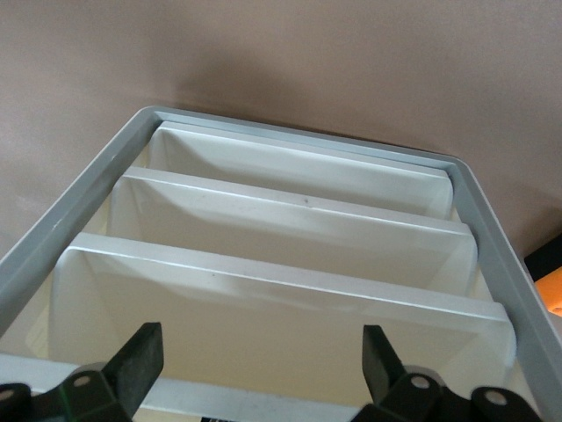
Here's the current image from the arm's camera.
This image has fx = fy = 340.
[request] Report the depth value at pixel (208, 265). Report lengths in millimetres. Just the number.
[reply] 187
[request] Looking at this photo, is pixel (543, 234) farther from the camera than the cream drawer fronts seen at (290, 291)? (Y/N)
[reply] Y
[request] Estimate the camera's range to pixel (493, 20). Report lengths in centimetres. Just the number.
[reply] 22.6
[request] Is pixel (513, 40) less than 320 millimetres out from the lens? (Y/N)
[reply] Y
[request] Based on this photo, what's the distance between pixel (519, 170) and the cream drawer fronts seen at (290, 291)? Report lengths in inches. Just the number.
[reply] 9.5
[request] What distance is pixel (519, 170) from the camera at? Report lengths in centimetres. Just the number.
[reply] 29.4
